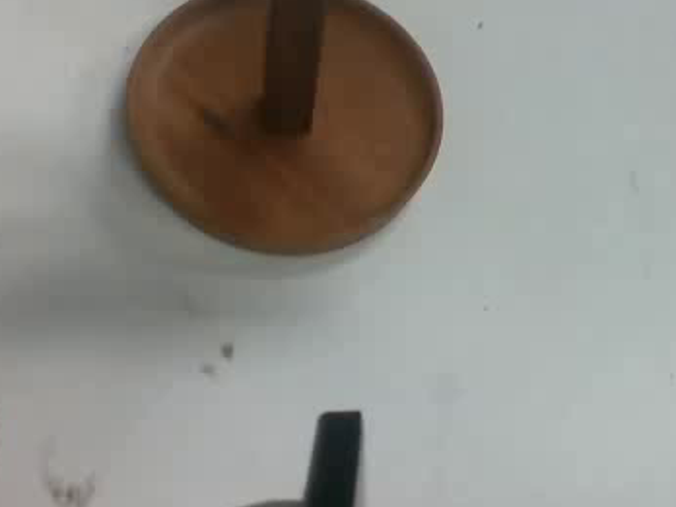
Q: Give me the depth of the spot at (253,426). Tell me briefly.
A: Maybe 511 mm.
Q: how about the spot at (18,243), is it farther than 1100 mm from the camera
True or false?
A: False.
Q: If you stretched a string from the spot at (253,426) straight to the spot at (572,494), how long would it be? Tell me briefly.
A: I'd say 141 mm.
